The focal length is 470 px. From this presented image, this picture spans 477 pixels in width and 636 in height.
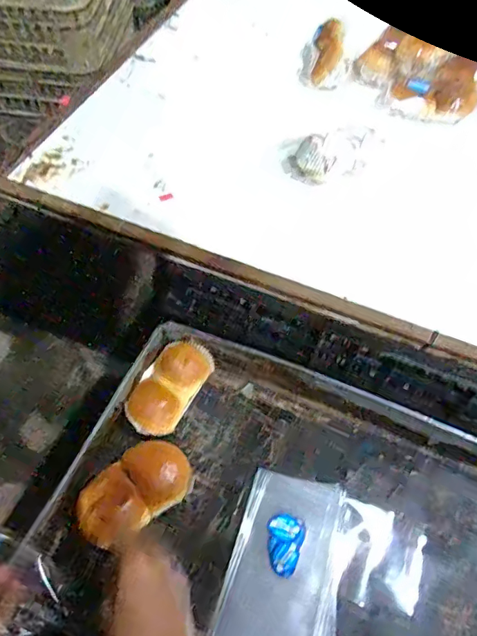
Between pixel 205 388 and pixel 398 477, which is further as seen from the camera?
pixel 205 388

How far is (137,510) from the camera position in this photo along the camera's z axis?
0.562 m

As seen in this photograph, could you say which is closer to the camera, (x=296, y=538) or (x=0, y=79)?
(x=296, y=538)

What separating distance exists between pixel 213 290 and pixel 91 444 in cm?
25.3

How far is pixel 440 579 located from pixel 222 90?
0.823 m

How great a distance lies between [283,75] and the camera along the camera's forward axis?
34.78 inches

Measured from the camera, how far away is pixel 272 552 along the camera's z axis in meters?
0.562

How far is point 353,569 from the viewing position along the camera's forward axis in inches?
22.09

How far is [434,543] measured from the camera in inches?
22.59

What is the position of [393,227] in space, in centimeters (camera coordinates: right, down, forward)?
(22.5, -13.2, 68.5)

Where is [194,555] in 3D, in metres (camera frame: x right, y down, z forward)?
(-0.053, 0.285, 0.565)

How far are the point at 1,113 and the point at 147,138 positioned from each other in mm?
605

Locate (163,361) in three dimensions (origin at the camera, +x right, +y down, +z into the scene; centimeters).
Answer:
(-10.4, 6.1, 65.0)

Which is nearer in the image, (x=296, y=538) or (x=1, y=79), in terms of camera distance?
(x=296, y=538)

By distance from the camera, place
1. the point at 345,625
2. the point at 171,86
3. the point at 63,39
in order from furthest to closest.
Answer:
the point at 63,39
the point at 171,86
the point at 345,625

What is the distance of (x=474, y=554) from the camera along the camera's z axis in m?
0.572

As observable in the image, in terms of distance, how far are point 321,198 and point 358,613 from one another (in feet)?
1.791

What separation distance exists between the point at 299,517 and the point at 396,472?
14.2 cm

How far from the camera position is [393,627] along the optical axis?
533 mm

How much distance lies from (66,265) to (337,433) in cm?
42.8

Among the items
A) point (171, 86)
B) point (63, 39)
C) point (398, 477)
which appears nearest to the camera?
point (398, 477)

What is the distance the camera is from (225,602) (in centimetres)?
53.6

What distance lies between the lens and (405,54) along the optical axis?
31.73 inches
